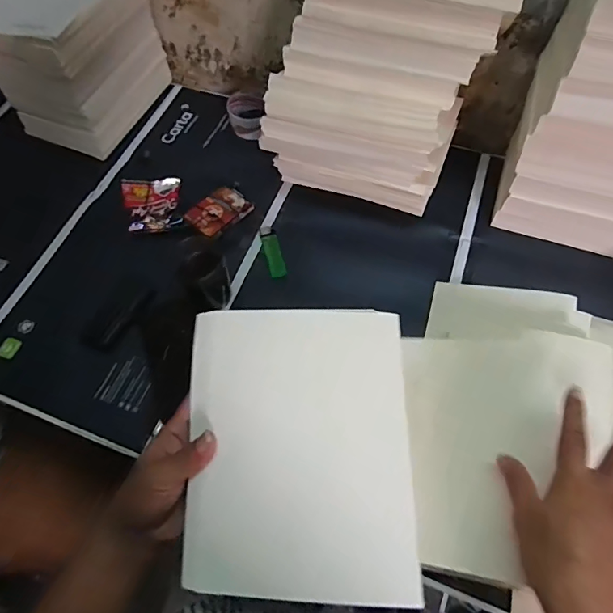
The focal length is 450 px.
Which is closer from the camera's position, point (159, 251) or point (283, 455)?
point (283, 455)

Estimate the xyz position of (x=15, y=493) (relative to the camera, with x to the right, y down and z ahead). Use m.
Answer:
(-0.520, 0.328, 0.842)

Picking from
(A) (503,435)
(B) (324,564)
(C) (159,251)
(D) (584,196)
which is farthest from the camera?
(C) (159,251)

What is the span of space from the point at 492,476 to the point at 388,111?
415 millimetres

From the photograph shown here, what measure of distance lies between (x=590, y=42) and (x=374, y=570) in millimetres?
488

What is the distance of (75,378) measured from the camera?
57.9 centimetres

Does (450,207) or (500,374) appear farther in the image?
(450,207)

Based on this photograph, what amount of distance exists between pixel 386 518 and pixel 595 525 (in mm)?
143

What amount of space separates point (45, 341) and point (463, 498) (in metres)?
0.54

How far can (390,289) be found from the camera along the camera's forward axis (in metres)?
0.62

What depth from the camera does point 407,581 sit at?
13.26 inches

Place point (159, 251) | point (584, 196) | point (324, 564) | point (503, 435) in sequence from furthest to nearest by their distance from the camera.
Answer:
point (159, 251) > point (584, 196) > point (503, 435) > point (324, 564)

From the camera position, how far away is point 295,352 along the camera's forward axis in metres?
0.41

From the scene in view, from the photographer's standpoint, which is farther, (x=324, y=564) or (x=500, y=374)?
(x=500, y=374)

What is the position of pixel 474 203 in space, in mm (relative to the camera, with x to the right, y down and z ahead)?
(255, -161, 678)

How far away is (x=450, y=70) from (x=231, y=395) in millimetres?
414

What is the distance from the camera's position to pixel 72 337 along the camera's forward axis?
60.0cm

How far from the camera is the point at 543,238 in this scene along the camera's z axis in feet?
2.06

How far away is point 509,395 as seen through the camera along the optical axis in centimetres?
45.9

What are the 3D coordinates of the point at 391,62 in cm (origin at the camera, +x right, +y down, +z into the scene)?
(9.9, -28.7, 50.5)

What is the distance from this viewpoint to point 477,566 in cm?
42.5

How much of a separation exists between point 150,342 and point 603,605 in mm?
503

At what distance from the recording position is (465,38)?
1.507 ft
